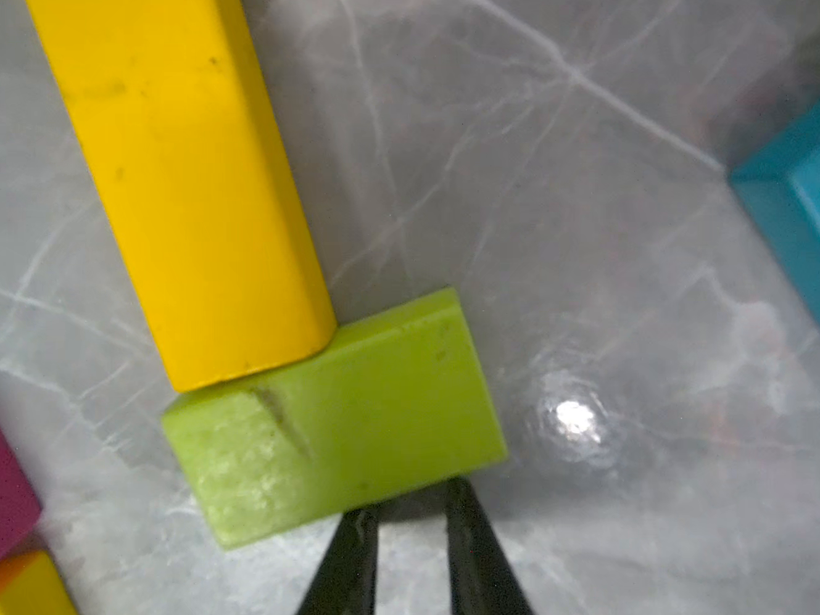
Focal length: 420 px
Q: Edge to edge, how wide is the green block at <334, 418>? Answer in mm. No need to be exact.
A: Approx. 30 millimeters.
Q: longest dimension the green block at <334, 418>
Answer in mm. No need to be exact.
A: Approx. 59 millimeters.
